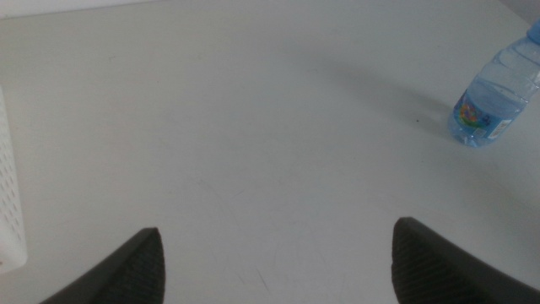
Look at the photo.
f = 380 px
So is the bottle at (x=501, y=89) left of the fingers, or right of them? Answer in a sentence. The lateral correction needed for the bottle at (x=501, y=89) is to the right.
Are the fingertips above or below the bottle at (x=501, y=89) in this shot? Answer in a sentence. The fingertips appear below the bottle at (x=501, y=89) in the shot.
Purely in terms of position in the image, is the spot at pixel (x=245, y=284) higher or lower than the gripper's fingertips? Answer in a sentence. In the image, the spot at pixel (x=245, y=284) appears lower than the gripper's fingertips.
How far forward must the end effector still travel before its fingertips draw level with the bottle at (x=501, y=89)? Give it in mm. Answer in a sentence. The axial distance from the jaws to the bottle at (x=501, y=89) is 305 mm.
